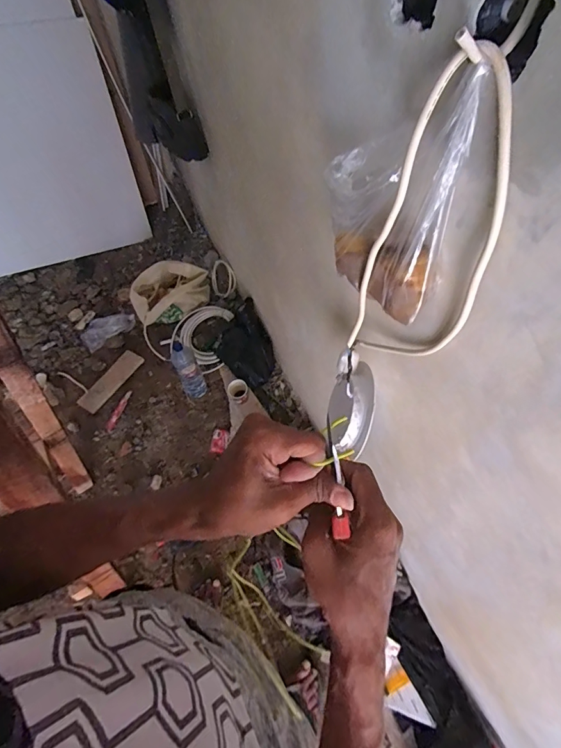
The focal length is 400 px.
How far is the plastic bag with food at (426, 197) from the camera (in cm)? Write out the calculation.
Edge pixels: (470, 66), (403, 325)
True size ~ 29.8 cm
Size in the image = sqrt((470 - 403)**2 + (325 - 66)**2) = 268 px
Depth = focal length * true size / size in the image = 400 * 29.8 / 268 = 44.5 cm
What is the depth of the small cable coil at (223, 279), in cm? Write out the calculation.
Edge pixels: (219, 258), (224, 299)
True size ~ 19.3 cm
Size in the image = sqrt((224 - 219)**2 + (299 - 258)**2) = 41 px
Depth = focal length * true size / size in the image = 400 * 19.3 / 41 = 188.3 cm
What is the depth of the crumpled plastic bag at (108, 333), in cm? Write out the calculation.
Edge pixels: (82, 342), (134, 315)
True size ~ 26.6 cm
Size in the image = sqrt((134 - 82)**2 + (342 - 315)**2) = 59 px
Depth = focal length * true size / size in the image = 400 * 26.6 / 59 = 180.3 cm
